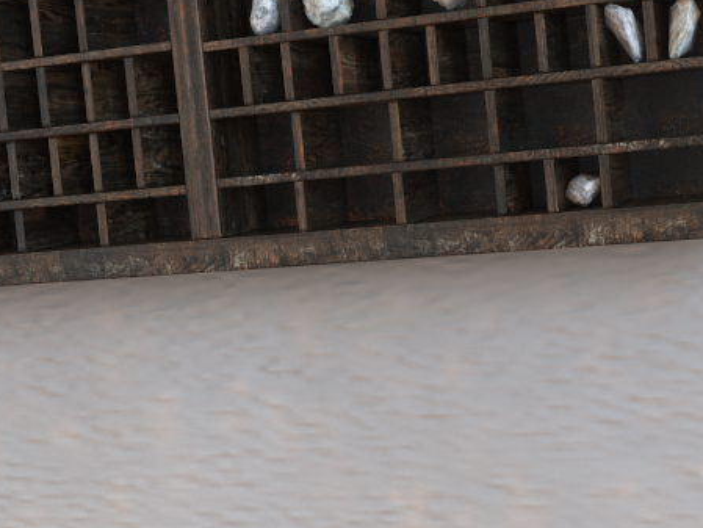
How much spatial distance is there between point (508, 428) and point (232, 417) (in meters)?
0.14

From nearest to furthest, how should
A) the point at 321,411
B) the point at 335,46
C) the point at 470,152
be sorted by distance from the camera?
the point at 335,46, the point at 470,152, the point at 321,411

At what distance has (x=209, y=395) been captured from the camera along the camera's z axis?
2.21 feet

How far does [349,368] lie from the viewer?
65 cm

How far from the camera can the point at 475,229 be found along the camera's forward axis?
564 mm

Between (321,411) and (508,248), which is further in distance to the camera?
(321,411)

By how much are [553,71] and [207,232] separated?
165mm

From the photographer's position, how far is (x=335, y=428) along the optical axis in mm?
652

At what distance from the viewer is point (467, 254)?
57 cm

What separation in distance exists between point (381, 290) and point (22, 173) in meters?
0.17

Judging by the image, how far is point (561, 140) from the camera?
0.60 meters

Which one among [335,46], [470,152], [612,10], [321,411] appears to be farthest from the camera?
[321,411]

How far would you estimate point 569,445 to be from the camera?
614 millimetres

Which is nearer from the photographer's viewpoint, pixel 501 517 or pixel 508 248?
pixel 508 248

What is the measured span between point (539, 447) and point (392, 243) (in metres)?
0.12

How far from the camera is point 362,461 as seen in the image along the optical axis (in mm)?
649

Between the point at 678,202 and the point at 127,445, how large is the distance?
1.00 feet

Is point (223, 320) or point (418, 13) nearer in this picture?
point (418, 13)

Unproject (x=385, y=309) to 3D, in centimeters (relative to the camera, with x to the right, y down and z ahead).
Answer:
(2, 2, 64)

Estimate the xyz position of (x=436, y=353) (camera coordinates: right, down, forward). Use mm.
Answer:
(39, 40, 634)

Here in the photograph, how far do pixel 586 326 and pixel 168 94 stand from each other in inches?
8.6

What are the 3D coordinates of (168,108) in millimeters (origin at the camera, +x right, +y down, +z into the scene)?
(-84, -72, 641)

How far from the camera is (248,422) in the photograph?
0.67m
